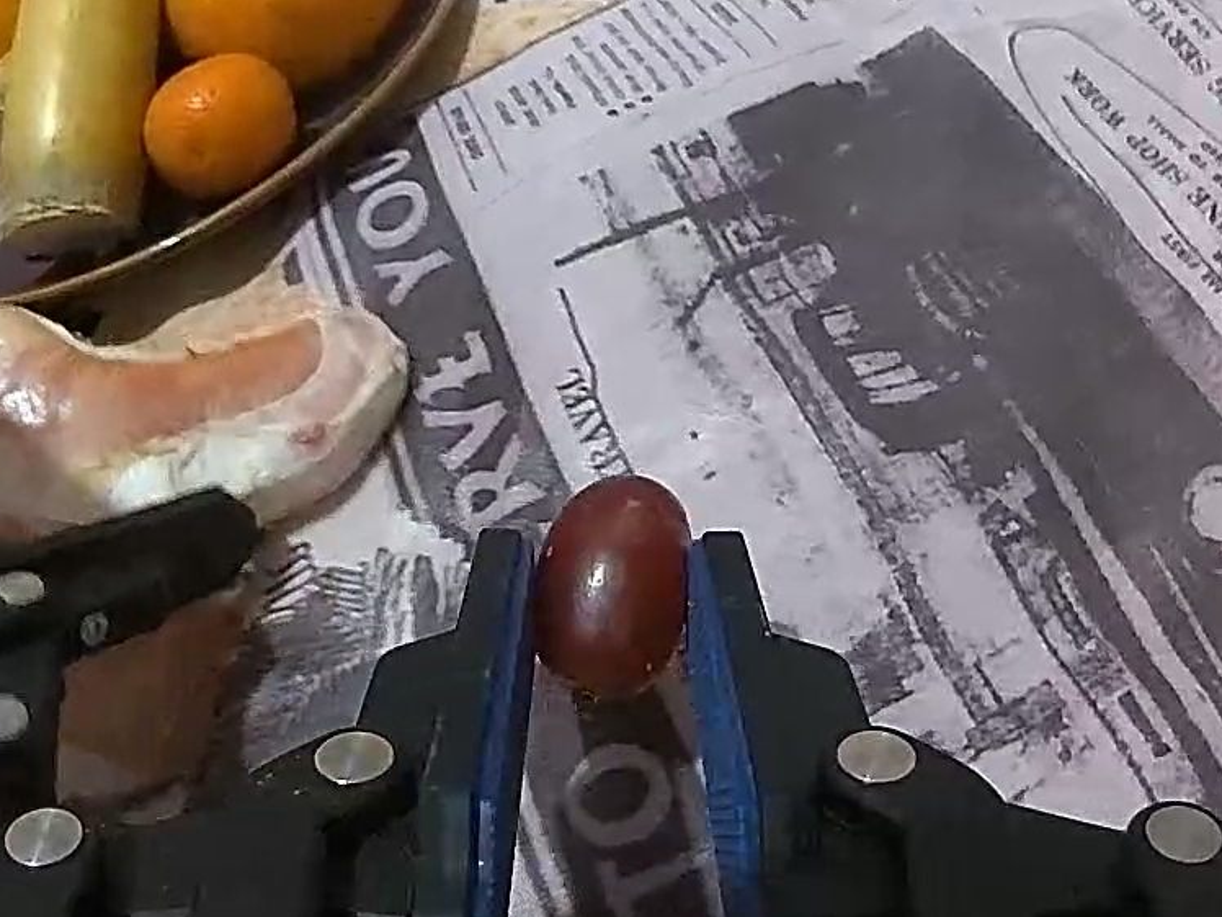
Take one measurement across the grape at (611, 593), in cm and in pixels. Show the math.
Real size ≈ 2.8 cm
Edges: (607, 699), (616, 477)
Size in pixels = sqrt((616 - 607)^2 + (699 - 477)^2) = 222 px
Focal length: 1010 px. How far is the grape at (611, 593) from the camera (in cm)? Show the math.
Depth = focal length * real size / size in pixels = 1010 * 2.8 / 222 = 12.7 cm
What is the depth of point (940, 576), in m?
0.142
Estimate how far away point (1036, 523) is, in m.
0.142
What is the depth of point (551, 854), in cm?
13.2
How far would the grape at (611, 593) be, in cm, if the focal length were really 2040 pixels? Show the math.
Depth = focal length * real size / size in pixels = 2040 * 2.8 / 222 = 25.7 cm
